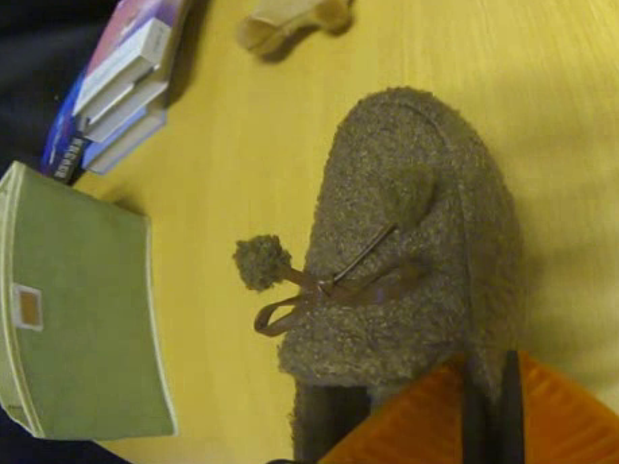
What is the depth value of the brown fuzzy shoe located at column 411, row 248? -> 15.0 centimeters.
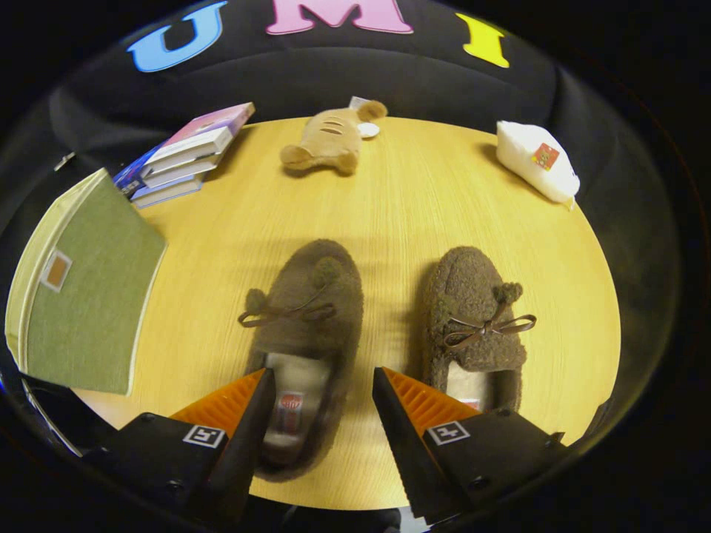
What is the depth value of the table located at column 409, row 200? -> 31.8 centimeters.
